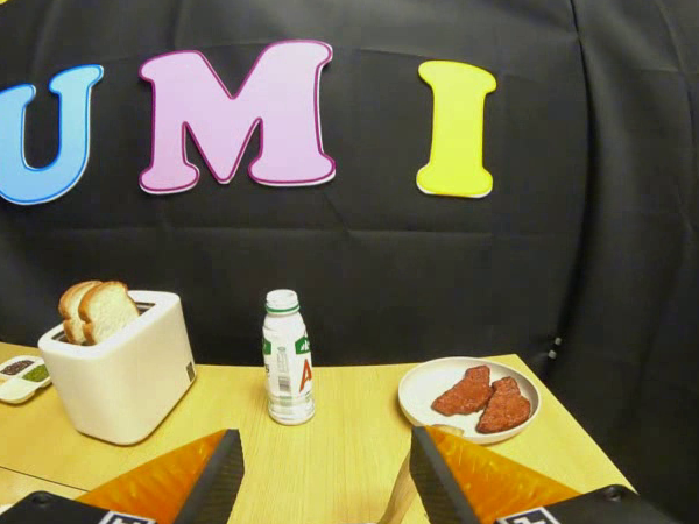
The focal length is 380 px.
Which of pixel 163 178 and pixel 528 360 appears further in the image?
pixel 528 360

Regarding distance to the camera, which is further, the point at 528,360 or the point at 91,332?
the point at 528,360

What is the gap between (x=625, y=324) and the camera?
2.285 feet

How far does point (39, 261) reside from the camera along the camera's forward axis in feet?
1.90

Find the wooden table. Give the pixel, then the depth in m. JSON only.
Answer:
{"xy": [324, 422], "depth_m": 0.475}

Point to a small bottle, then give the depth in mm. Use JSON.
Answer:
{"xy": [288, 359], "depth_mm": 438}

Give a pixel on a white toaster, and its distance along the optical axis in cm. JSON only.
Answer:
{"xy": [120, 376], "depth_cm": 36.3}

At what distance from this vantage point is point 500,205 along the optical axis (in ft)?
2.41

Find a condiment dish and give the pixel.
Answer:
[11,379]

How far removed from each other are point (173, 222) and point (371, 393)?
1.595ft

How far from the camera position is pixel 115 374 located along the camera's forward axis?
0.36m

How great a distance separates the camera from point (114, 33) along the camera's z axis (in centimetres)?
50.3

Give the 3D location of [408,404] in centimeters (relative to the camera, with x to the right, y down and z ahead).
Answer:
(8.5, 22.5, 48.2)

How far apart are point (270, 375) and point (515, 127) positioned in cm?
72.5

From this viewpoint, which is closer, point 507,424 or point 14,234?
point 507,424

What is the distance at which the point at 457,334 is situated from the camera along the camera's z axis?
78.3cm

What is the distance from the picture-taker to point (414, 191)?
2.278ft

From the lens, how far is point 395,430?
454 mm

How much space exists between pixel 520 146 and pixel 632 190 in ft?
1.01

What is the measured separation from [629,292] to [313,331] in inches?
28.97

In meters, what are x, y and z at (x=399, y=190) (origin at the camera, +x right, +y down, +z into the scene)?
(0.095, -0.153, 0.689)
